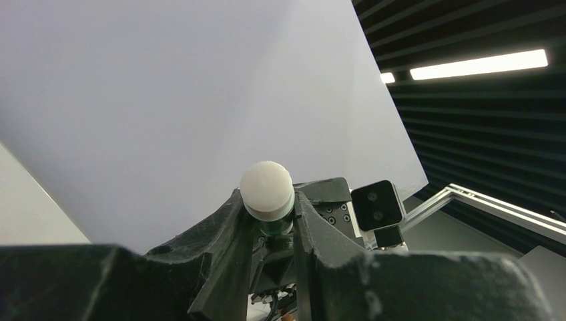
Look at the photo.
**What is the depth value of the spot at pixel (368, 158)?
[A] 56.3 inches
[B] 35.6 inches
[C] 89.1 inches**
B

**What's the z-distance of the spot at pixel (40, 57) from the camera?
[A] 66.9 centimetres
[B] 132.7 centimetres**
A

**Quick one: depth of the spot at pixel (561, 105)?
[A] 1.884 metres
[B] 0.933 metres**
A

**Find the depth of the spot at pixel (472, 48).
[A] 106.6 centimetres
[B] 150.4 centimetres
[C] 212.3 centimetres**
C

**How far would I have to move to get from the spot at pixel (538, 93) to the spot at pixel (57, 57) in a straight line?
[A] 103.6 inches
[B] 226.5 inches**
A

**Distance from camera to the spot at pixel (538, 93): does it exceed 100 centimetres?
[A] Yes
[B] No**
A

